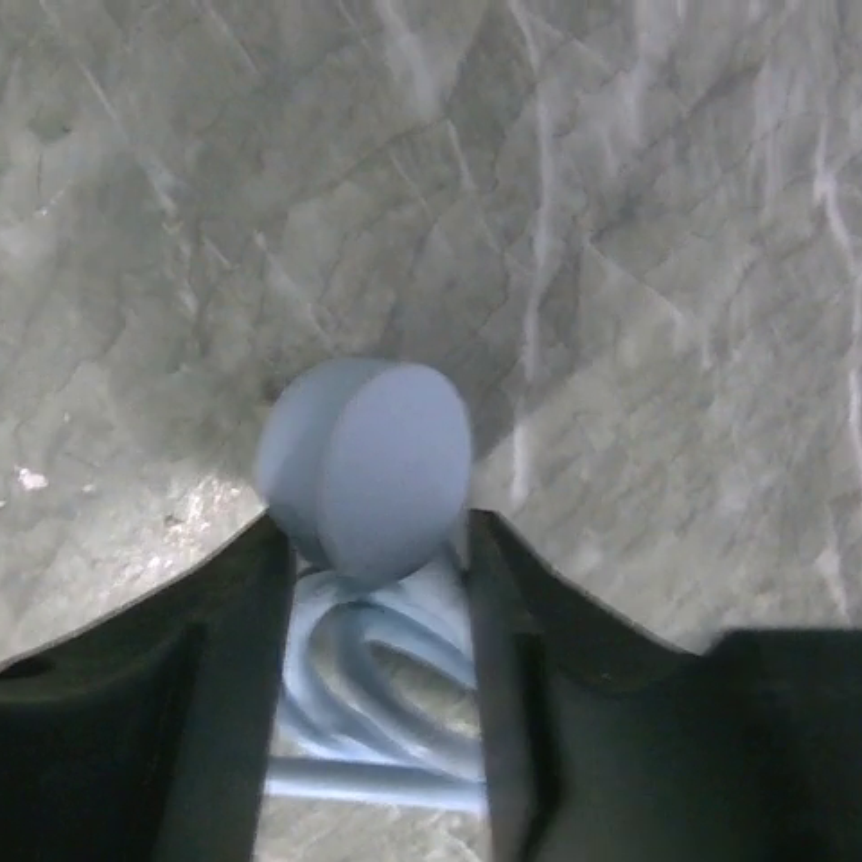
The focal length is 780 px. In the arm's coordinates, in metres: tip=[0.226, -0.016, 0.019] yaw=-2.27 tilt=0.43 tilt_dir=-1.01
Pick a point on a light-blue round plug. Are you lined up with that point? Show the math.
Light-blue round plug: at (365, 464)
Going straight down, the gripper lands at: (382, 525)
Error right in the picture ≈ -0.004 m
Error up in the picture ≈ 0.020 m
Picture right, in the arm's axes = (cos(yaw), sin(yaw)) = (cos(-2.27), sin(-2.27)) = (-0.644, -0.765)
Picture up, in the arm's axes = (-sin(yaw), cos(yaw)) = (0.765, -0.644)
Move = error right · picture right + error up · picture up = -0.004 · (-0.644, -0.765) + 0.020 · (0.765, -0.644) = (0.018, -0.010) m
Target = tip + move = (0.226, -0.016) + (0.018, -0.010) = (0.244, -0.026) m
Length of the move = √(0.018² + (-0.010)²) = 0.021 m
Lined up (within 0.02 m)? 0.021 ≥ 0.02, so no
